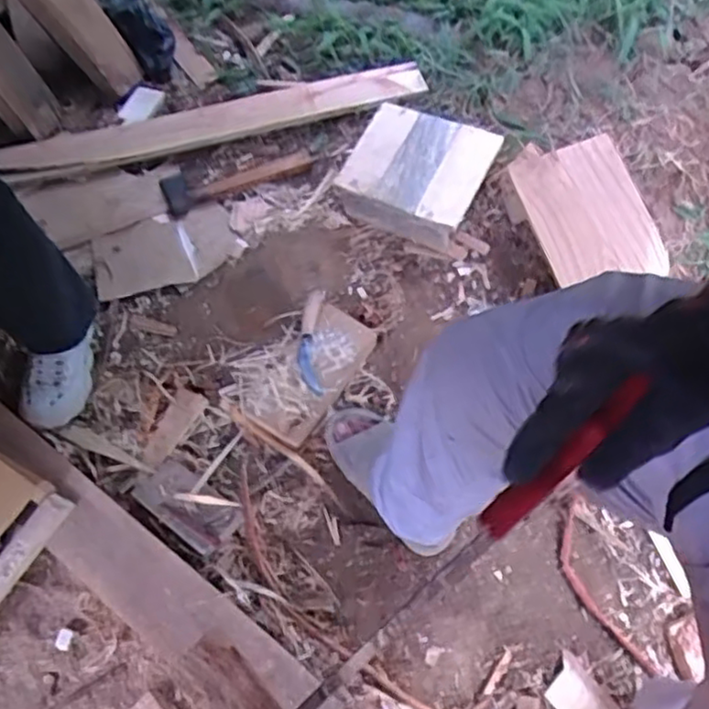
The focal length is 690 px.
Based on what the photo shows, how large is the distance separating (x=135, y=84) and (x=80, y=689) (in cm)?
141.1

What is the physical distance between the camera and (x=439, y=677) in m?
1.12

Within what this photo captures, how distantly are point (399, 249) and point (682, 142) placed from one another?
0.61m

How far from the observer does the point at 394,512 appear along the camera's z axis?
41.22 inches

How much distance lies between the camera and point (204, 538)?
1.12 m

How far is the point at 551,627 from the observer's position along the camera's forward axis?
1197 millimetres

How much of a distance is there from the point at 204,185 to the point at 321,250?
0.32 meters

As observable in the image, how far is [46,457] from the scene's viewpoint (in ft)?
3.94

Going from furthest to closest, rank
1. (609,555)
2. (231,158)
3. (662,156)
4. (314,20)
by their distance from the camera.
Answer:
(314,20), (231,158), (662,156), (609,555)

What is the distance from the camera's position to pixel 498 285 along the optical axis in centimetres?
138.5

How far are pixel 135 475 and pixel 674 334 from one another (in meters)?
1.02

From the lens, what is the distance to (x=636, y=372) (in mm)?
395

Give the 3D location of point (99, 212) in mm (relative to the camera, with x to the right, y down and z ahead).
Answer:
(-553, -307, 1498)

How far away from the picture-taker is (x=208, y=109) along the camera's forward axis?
1.58 meters

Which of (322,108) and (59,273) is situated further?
(322,108)

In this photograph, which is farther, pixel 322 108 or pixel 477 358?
pixel 322 108

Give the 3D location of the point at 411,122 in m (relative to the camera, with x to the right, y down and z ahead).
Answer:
(0.119, -0.482, 1.434)

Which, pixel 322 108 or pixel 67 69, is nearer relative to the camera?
pixel 322 108

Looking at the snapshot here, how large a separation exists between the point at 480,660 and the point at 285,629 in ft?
1.11

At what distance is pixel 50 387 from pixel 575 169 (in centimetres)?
103.4

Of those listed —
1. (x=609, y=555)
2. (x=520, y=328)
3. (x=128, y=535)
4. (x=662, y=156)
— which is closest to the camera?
(x=520, y=328)

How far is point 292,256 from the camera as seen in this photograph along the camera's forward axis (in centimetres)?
146.2

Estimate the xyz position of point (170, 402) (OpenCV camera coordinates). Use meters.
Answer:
(-0.343, 0.090, 1.292)
